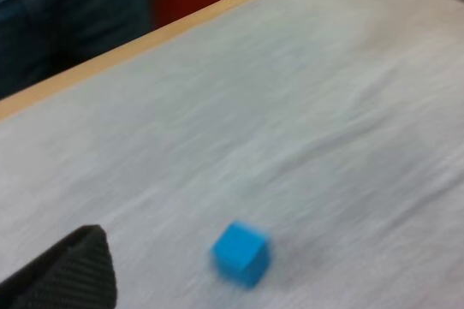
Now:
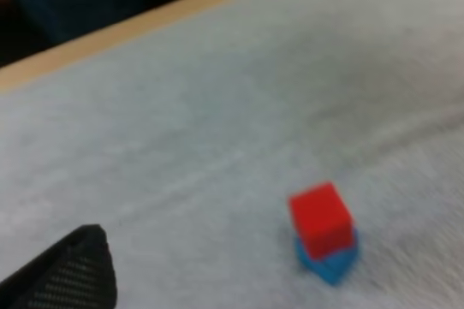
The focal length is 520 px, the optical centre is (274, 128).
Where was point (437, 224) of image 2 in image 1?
[338, 223]
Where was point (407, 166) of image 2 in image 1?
[307, 179]
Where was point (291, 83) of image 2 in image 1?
[197, 122]
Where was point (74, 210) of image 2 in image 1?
out of view
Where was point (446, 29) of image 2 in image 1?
[329, 63]
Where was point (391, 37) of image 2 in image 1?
[283, 73]
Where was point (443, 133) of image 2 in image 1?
[336, 146]
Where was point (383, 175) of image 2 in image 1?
[287, 190]
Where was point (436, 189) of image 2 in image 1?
[334, 194]
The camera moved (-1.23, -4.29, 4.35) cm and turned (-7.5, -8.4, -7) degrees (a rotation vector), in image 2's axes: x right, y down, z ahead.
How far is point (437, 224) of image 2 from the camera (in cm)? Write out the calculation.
In image 1: (338, 223)
Lens distortion: small
Without the rotation = (338, 223) rotated by (7.5, 8.4, 7) degrees = (407, 167)
Parallax in y = 167 - 224 = -57 px
Pixels from centre = 167 - 128 = 39 px
Depth = (focal length × move down - pixels from centre × move ahead) / parallax = (520 × (-4.29) - 39 × 4.35) / (-57) = (-2230.8 - 169.65) / (-57) = -2400.45 / (-57) = 42.1 cm
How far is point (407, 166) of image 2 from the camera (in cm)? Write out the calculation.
In image 1: (307, 179)
Lens distortion: small
Without the rotation = (307, 179) rotated by (7.5, 8.4, 7) degrees = (382, 120)
Parallax in y = 120 - 166 = -46 px
Pixels from centre = 120 - 128 = -8 px
Depth = (focal length × move down - pixels from centre × move ahead) / parallax = (520 × (-4.29) - (-8) × 4.35) / (-46) = (-2230.8 - (-34.8)) / (-46) = -2196 / (-46) = 47.7 cm
